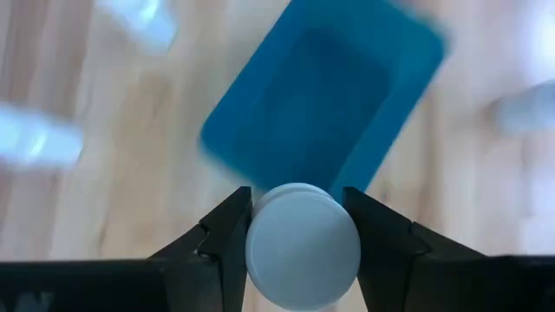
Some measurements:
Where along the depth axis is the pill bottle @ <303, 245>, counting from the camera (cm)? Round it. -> 8 cm
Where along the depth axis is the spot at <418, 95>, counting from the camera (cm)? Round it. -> 22 cm
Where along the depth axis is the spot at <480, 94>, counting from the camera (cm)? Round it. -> 29 cm
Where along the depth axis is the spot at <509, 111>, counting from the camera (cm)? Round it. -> 28 cm
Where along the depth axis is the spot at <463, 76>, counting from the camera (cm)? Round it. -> 29 cm
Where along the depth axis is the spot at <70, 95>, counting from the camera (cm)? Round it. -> 27 cm
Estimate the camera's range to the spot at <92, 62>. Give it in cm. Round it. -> 28 cm
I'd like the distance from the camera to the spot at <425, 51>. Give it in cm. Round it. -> 22 cm
